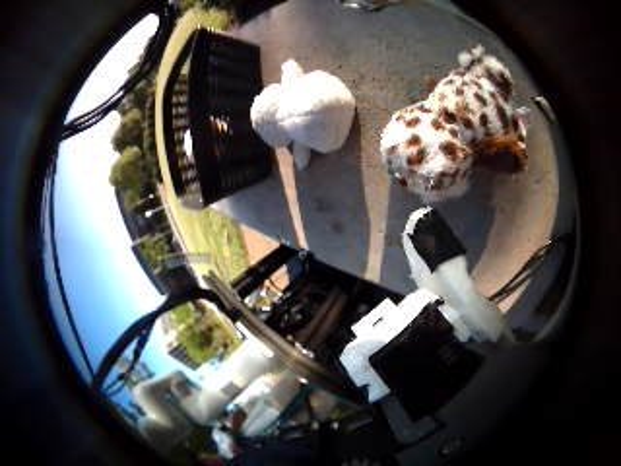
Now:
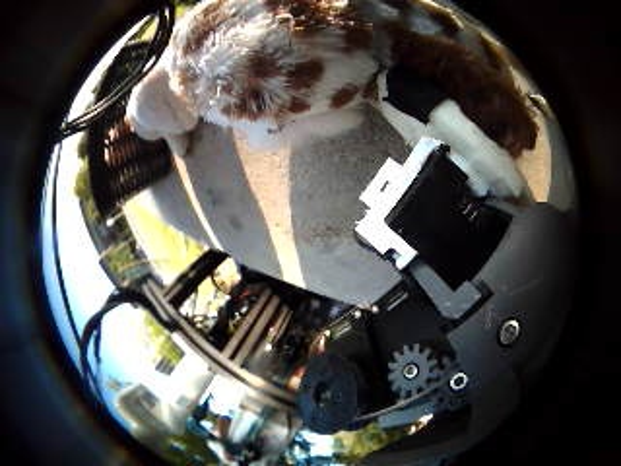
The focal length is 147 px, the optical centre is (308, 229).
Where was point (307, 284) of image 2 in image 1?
[386, 284]
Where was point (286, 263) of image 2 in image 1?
[373, 264]
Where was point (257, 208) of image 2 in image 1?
[365, 218]
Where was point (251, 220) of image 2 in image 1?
[355, 226]
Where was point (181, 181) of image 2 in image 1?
[283, 187]
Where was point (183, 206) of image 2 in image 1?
[274, 208]
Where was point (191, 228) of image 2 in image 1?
[273, 226]
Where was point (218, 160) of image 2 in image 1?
[338, 177]
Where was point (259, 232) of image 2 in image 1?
[359, 235]
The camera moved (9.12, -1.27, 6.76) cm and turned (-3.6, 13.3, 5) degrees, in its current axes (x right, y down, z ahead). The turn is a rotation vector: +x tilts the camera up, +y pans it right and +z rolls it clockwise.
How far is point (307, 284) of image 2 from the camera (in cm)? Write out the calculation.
In image 1: (386, 284)
Lens distortion: too large to triangulate
Depth ≈ 21.2 cm
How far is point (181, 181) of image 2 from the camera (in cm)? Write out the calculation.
In image 1: (283, 187)
Lens distortion: too large to triangulate
Depth ≈ 19.2 cm
